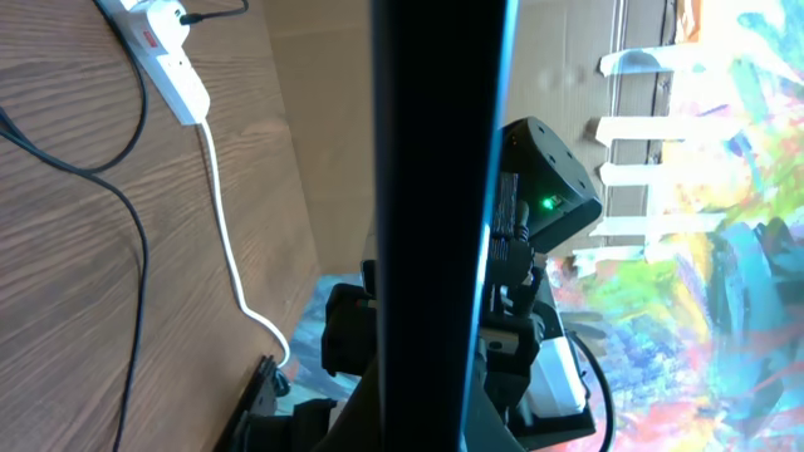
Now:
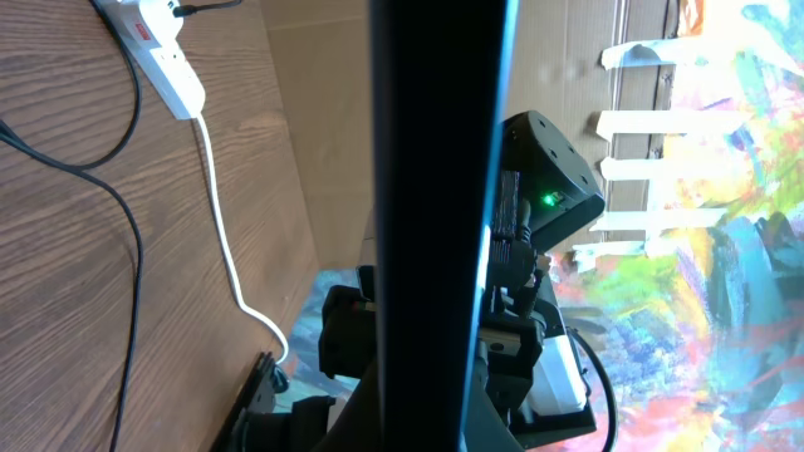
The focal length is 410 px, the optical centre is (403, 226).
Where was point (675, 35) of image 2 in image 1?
[672, 42]
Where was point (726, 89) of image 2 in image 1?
[724, 96]
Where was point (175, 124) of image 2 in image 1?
[180, 130]
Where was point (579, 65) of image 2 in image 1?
[578, 72]
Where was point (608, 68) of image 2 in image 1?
[607, 75]
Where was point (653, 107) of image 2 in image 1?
[652, 113]
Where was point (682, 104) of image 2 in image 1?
[680, 111]
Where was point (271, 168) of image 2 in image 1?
[274, 173]
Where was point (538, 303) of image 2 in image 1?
[537, 305]
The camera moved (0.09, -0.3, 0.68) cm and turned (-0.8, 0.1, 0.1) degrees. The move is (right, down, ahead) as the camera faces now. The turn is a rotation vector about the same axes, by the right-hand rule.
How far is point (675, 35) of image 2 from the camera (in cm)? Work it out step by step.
In image 1: (672, 42)
Lens distortion: small
Without the rotation = (672, 42) rotated by (0.8, -0.1, -0.1) degrees = (672, 35)
Shift in x = 672 - 675 = -3 px, too small to triangulate
Depth ~ 84.0 cm
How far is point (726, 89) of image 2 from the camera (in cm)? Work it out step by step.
In image 1: (724, 96)
Lens distortion: small
Without the rotation = (724, 96) rotated by (0.8, -0.1, -0.1) degrees = (724, 89)
Shift in x = 724 - 726 = -2 px, too small to triangulate
Depth ~ 88.8 cm
